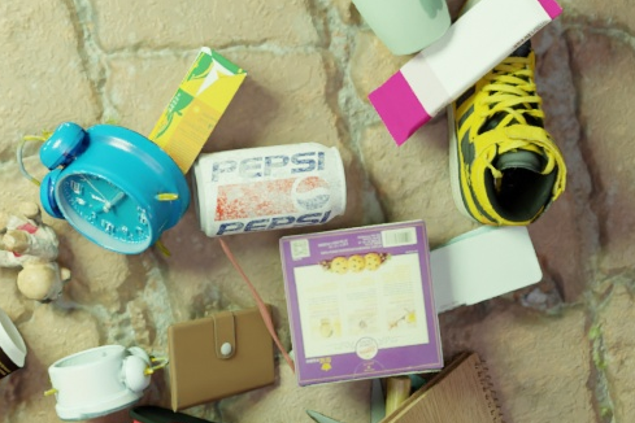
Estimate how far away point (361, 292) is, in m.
1.135
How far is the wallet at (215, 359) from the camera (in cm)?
116.1
